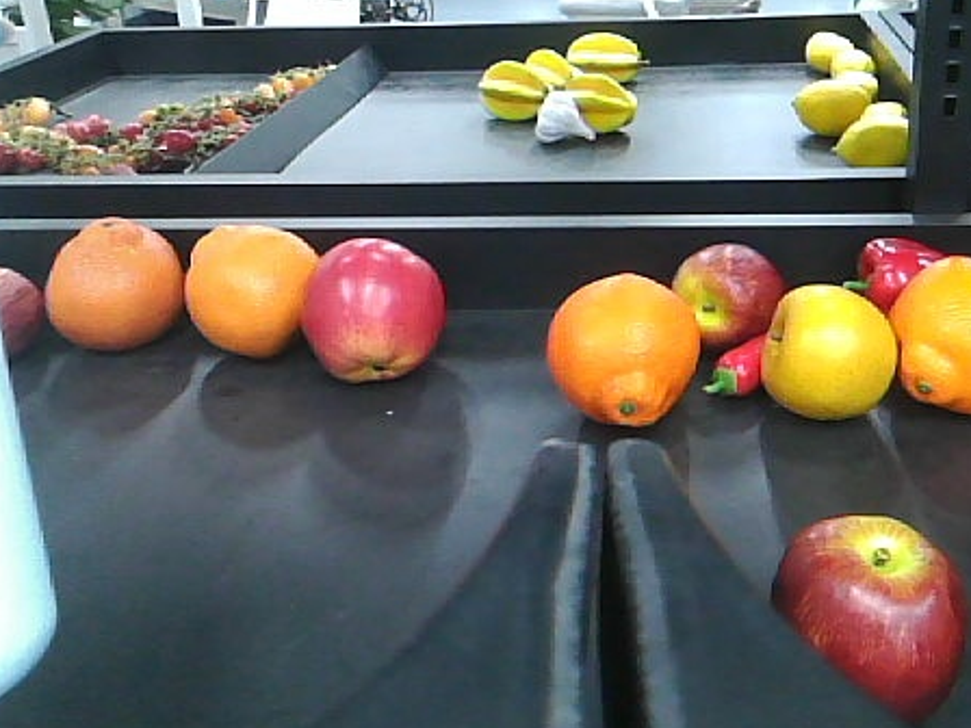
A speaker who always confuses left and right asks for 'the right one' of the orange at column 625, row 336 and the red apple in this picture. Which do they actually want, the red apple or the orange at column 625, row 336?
The red apple.

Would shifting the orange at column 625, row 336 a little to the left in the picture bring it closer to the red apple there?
Yes.

